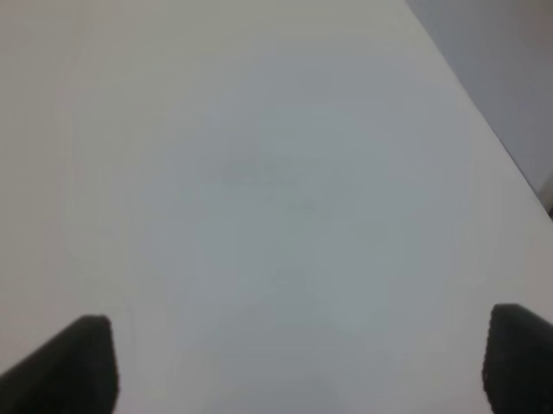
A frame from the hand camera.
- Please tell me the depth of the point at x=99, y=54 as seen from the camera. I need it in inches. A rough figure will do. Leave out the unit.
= 22
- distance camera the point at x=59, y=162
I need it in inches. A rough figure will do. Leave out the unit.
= 19
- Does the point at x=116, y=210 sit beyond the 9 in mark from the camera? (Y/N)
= Y
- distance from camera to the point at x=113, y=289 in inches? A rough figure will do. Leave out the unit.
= 16
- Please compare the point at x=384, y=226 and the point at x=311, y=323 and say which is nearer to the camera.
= point at x=311, y=323
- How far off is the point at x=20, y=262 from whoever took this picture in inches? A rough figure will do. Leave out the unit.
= 16
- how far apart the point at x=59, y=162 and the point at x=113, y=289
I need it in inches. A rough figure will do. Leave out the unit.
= 6
